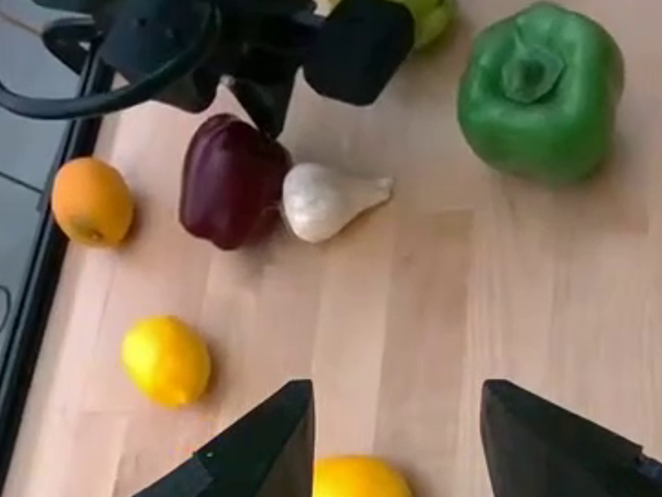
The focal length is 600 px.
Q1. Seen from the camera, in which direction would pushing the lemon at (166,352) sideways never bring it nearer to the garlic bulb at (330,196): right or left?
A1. left

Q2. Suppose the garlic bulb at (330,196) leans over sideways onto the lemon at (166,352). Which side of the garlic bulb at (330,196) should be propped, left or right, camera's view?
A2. left

